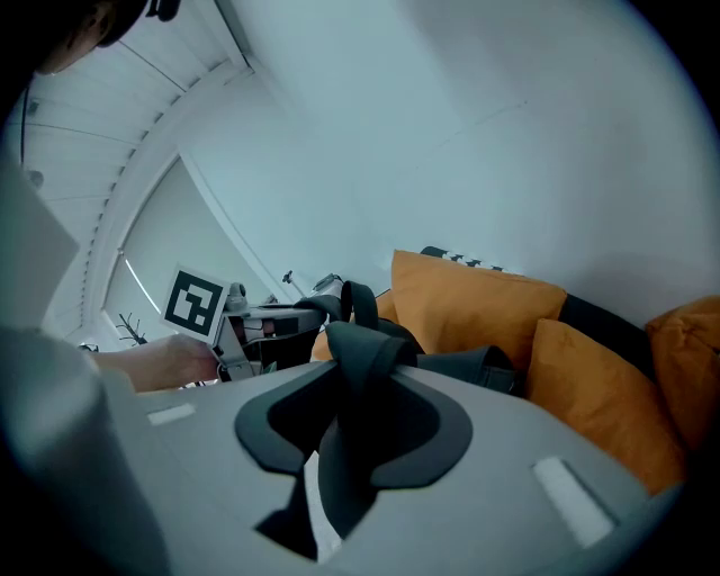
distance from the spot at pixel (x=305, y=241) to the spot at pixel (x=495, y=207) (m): 1.39
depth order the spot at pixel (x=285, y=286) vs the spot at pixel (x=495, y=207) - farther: spot at pixel (x=285, y=286)
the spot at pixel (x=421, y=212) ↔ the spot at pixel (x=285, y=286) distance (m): 1.38
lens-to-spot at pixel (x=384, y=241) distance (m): 1.21
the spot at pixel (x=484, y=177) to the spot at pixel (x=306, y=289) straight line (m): 1.55
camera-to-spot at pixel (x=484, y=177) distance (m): 0.24
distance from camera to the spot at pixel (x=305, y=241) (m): 1.42
